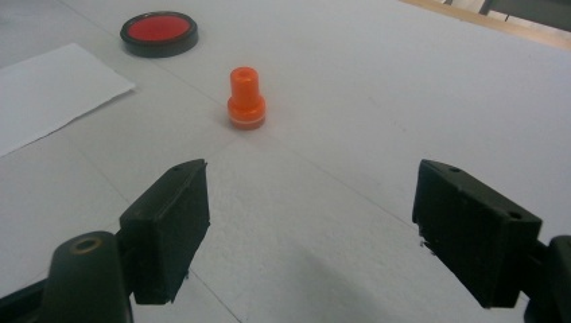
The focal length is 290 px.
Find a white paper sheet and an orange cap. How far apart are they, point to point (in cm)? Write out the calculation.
White paper sheet: pixel (58, 84), depth ≈ 22.9 cm
Orange cap: pixel (247, 102), depth ≈ 19.0 cm
Gap across the image ≈ 15.6 cm
Depth gap = 22.9 - 19.0 = 3.9 cm
Total distance = sqrt(gap across the image^2 + depth gap^2) = sqrt(15.6^2 + 3.9^2) = 16.1 cm
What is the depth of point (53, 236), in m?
0.147
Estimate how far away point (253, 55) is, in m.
0.268
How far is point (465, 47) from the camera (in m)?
0.298
